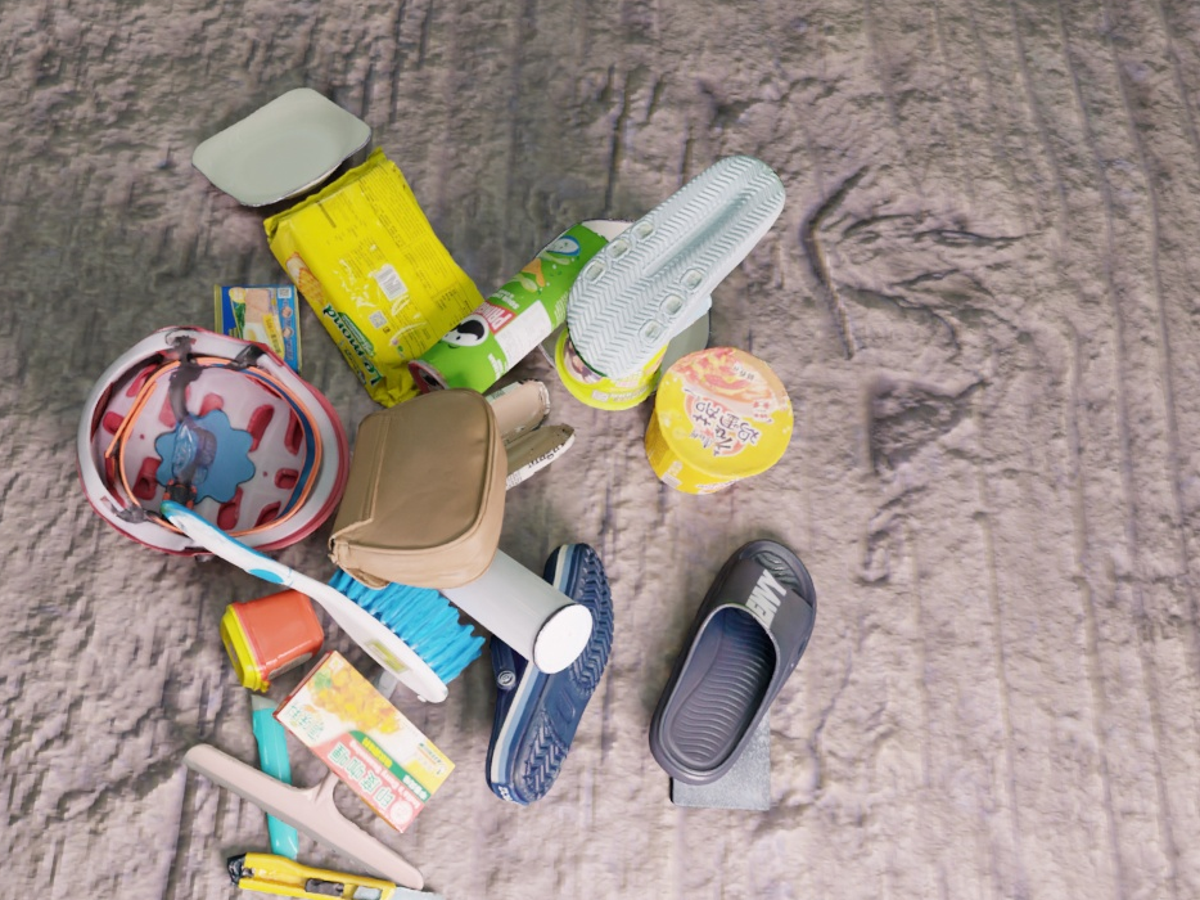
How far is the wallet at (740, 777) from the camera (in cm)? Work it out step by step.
Edges: (670, 781), (770, 781)
True size across the view ≈ 9.7 cm
Size in the image = 770 - 670 = 100 px
Focal length ≈ 1180 px
Depth = focal length · true size / size in the image = 1180 · 9.7 / 100 = 114.5 cm
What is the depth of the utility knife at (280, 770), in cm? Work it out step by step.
Edges: (264, 696), (287, 859)
True size across the view ≈ 15.0 cm
Size in the image = √((287 - 264)² + (859 - 696)²) = 165 px
Depth = focal length · true size / size in the image = 1180 · 15.0 / 165 = 107.3 cm
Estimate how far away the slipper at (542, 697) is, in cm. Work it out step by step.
Edges: (594, 550), (489, 786)
True size across the view ≈ 24.3 cm
Size in the image = √((594 - 489)² + (786 - 550)²) = 258 px
Depth = focal length · true size / size in the image = 1180 · 24.3 / 258 = 111.1 cm
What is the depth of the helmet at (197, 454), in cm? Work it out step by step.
Edges: (77, 443), (349, 443)
True size across the view ≈ 25.6 cm
Size in the image = 349 - 77 = 272 px
Depth = focal length · true size / size in the image = 1180 · 25.6 / 272 = 111.1 cm
